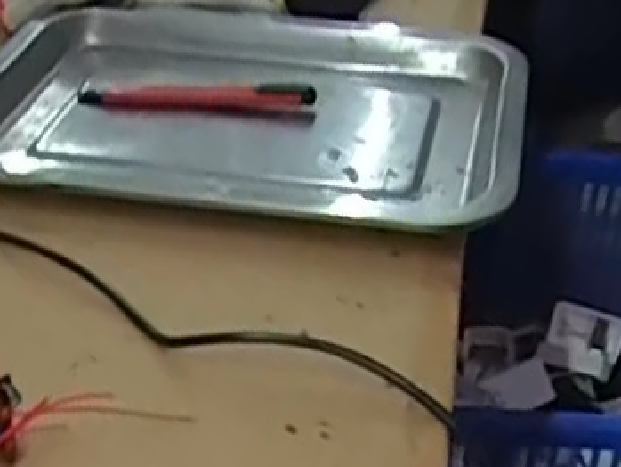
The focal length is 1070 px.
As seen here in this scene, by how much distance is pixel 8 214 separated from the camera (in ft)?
1.774

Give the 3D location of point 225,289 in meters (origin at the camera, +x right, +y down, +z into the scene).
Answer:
(-0.040, 0.026, 0.506)

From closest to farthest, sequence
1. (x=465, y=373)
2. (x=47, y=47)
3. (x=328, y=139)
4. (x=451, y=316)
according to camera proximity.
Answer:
(x=451, y=316) < (x=328, y=139) < (x=47, y=47) < (x=465, y=373)

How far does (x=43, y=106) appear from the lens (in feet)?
2.080

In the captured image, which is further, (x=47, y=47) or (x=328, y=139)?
(x=47, y=47)

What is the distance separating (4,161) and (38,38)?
4.14 inches

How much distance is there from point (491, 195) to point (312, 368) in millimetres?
137

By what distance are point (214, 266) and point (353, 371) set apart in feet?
0.346

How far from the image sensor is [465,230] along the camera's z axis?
50.0cm

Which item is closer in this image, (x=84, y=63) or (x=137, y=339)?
(x=137, y=339)

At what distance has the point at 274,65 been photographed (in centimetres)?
68.2

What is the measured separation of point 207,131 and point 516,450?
1.820 ft

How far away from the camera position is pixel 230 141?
603 millimetres

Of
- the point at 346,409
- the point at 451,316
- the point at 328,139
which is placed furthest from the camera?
the point at 328,139

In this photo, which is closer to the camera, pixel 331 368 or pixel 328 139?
pixel 331 368

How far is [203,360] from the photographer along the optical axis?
435 mm

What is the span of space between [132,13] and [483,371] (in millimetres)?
794

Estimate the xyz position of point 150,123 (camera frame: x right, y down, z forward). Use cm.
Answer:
(-9.3, -6.3, 62.3)

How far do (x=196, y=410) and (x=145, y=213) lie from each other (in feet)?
0.440

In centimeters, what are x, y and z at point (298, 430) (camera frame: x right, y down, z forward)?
(-0.5, 7.6, 41.4)

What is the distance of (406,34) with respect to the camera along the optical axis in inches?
26.18

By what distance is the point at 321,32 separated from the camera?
26.85 inches

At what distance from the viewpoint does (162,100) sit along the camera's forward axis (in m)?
0.636
